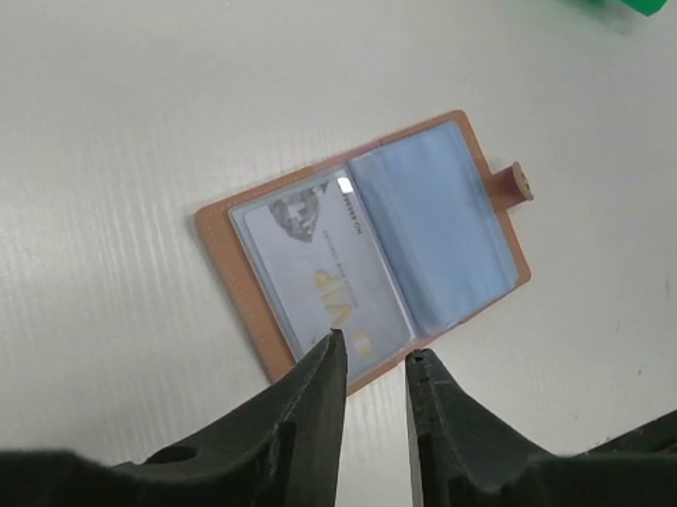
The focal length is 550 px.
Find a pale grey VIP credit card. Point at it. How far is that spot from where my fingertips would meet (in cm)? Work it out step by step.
Where the fingertips would meet: pixel (374, 360), depth ≈ 14.9 cm
Pale grey VIP credit card: pixel (311, 245), depth ≈ 24.5 cm
Ahead = object depth - fingertip depth = 24.5 - 14.9 = 9.6 cm
Right of the fingertips ≈ -3.2 cm
Down from the fingertips ≈ -3.9 cm
Distance = √(ahead² + right² + down²) = √(9.6² + (-3.2)² + (-3.9)²) = 10.8 cm
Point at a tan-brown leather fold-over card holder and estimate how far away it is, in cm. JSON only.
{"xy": [383, 242], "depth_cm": 26.5}
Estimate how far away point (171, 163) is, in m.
0.225
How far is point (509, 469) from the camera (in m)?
0.069
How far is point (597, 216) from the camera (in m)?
0.355
